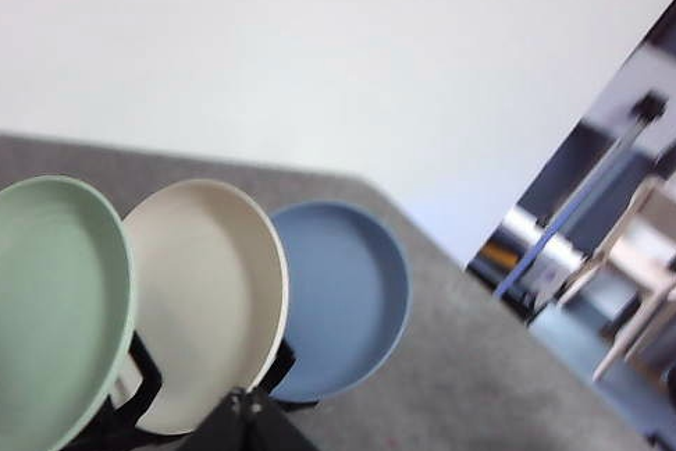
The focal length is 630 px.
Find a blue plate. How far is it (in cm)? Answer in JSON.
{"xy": [348, 267], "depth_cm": 60.4}
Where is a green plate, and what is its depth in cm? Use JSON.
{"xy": [29, 284], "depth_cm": 44.3}
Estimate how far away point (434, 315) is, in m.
0.891
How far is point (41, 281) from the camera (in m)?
0.439
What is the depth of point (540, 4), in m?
1.133
